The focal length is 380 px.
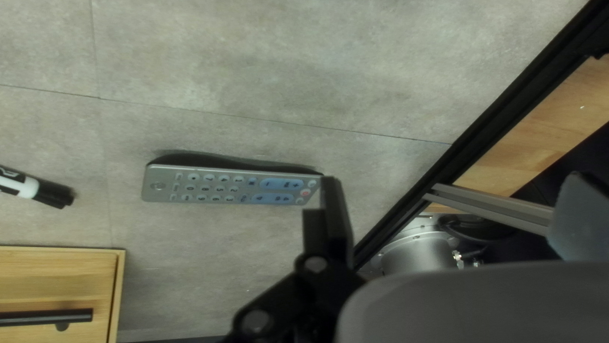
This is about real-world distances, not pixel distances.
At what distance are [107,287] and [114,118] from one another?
21.0 centimetres

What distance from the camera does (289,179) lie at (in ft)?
1.116

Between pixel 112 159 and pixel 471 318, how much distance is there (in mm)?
306

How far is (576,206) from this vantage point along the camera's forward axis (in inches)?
5.57

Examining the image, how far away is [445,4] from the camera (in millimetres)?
247

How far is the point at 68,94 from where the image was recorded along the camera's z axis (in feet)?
0.843

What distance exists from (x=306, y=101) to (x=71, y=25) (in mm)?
154

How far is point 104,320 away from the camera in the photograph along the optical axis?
1.257ft

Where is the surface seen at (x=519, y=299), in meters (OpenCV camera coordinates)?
(0.043, 0.026, 0.077)

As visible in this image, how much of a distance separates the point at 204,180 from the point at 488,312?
264mm

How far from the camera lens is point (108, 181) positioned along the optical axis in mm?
334

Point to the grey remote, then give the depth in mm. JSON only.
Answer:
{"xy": [230, 186], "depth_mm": 325}

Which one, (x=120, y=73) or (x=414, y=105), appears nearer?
(x=120, y=73)

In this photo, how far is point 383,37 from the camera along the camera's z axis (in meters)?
0.260

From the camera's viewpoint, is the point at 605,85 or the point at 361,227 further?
the point at 361,227

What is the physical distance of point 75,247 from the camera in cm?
41.2

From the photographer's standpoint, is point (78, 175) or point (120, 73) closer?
point (120, 73)

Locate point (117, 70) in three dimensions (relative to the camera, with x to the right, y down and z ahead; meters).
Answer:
(-0.118, -0.063, 0.248)

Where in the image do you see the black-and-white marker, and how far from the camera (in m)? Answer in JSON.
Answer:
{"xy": [13, 184], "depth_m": 0.296}
